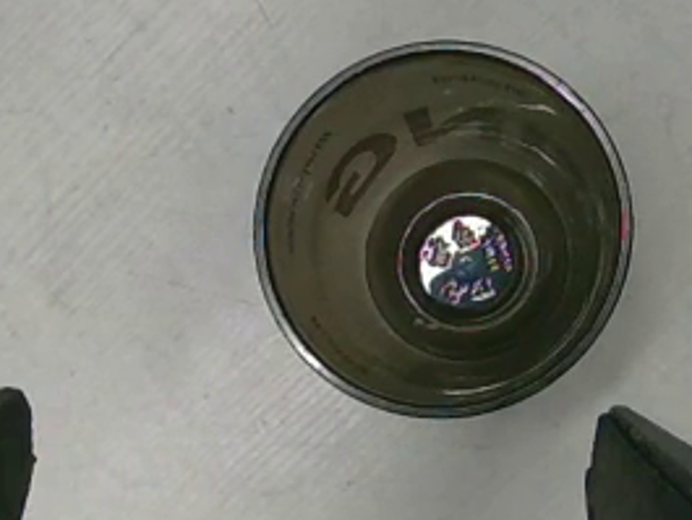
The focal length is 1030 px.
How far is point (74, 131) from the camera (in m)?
0.360
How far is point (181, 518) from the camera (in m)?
0.346
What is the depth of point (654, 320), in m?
0.318
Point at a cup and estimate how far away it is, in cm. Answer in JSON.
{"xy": [445, 220], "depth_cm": 33.0}
